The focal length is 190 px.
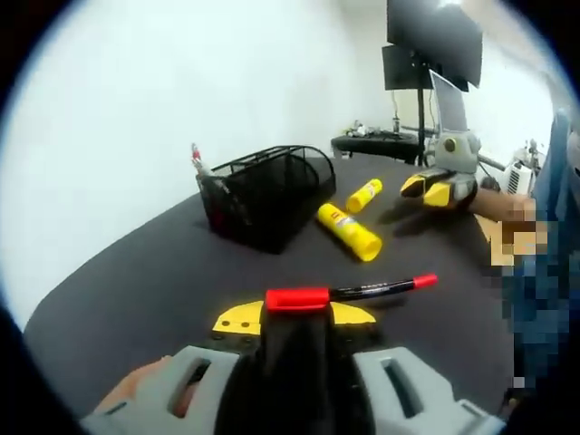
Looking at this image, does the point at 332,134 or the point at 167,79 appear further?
the point at 332,134

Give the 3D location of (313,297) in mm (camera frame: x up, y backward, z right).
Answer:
(-57, -126, 14)

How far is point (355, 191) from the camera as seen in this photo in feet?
1.31

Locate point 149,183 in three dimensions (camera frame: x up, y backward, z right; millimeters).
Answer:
(86, -386, -370)

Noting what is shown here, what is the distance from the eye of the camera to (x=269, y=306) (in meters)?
0.12

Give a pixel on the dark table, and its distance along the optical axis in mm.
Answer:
[153, 281], 205 mm

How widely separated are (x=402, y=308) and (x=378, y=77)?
2747 mm

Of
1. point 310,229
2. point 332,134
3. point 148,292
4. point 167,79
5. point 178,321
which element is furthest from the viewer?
point 332,134

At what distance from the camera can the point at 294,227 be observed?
28.2 cm

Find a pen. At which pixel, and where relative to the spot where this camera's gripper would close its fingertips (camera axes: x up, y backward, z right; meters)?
[349, 293], offset (-0.006, -0.005, 0.044)

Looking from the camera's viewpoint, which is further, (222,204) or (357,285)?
(222,204)

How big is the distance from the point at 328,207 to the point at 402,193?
0.11 meters

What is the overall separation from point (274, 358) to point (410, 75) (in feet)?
4.48

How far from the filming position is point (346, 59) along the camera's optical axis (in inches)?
52.36

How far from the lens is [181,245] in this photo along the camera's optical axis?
284 mm

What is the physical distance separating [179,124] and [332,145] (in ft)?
3.69

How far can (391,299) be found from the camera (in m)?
0.16

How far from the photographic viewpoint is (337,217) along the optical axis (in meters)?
0.26

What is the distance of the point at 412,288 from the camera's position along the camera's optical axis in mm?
133
